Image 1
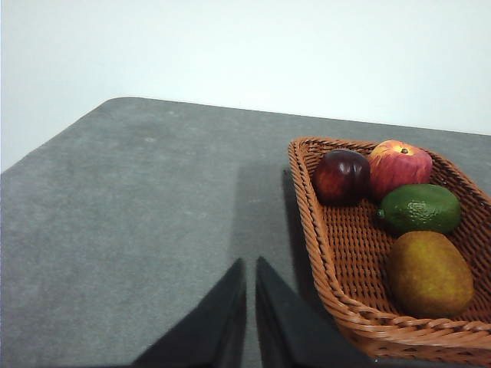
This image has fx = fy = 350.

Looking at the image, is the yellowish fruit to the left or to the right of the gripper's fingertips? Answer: Right.
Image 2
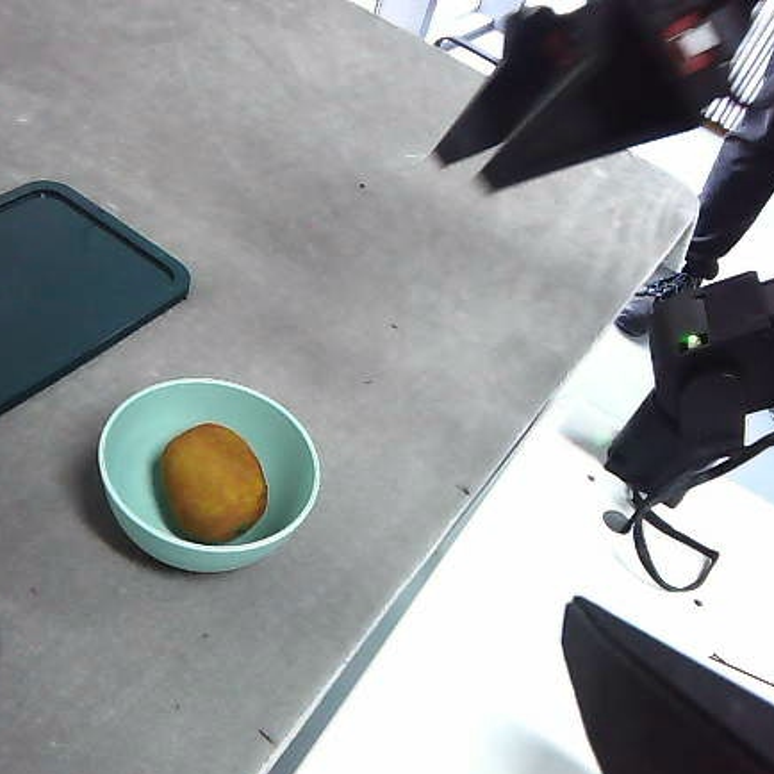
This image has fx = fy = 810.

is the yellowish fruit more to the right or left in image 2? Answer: Left.
